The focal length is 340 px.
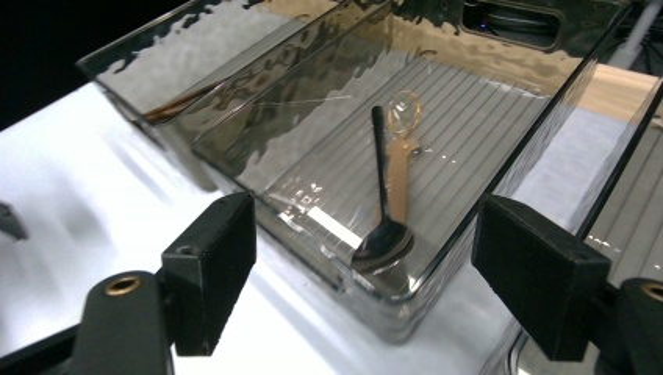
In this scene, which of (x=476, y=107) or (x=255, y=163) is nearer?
(x=255, y=163)

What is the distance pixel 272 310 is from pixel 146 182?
177mm

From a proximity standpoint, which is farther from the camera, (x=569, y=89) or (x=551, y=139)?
(x=551, y=139)

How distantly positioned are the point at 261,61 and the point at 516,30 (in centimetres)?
21.2

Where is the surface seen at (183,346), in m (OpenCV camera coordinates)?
(-0.030, 0.033, 0.070)

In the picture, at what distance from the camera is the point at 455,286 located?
201mm

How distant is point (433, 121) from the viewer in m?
0.288

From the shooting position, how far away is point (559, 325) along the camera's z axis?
0.226 ft

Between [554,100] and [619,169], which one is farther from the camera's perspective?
[554,100]

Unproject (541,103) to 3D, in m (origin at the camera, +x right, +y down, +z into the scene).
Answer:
(0.175, -0.070, 0.279)

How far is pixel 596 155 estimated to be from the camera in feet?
0.794

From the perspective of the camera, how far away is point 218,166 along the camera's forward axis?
18.9cm

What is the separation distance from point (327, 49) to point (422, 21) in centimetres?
13.1

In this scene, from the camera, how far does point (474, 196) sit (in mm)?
236

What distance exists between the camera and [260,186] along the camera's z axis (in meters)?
0.264

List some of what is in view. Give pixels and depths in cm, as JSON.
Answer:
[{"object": "light brown spoon", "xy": [399, 157], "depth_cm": 26.9}, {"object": "black spoon", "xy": [380, 227], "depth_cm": 23.2}]

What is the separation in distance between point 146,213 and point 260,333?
5.87 inches

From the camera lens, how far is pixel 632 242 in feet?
0.654
